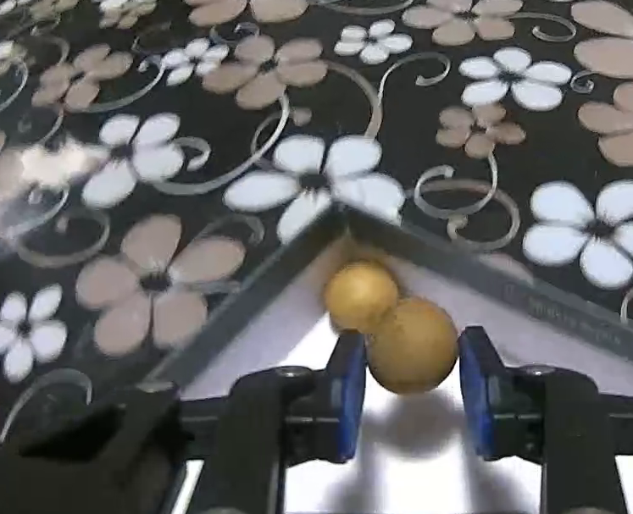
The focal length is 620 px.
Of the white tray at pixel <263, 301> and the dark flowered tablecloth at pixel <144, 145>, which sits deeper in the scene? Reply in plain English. Looks like the dark flowered tablecloth.
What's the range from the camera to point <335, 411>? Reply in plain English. I'd estimate 93 millimeters.
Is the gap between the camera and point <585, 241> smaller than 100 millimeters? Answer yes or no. no
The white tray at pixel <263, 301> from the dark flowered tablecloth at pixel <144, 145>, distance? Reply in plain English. About 156 millimeters, straight-line.
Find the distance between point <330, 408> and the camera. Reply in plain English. Its depth is about 94 millimeters.
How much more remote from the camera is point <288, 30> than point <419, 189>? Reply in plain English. Point <288, 30> sits 103 millimeters further back.
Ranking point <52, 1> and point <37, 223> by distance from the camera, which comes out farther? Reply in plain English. Point <52, 1> is the more distant one.
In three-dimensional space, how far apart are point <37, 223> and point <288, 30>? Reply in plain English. Close to 187 millimeters.
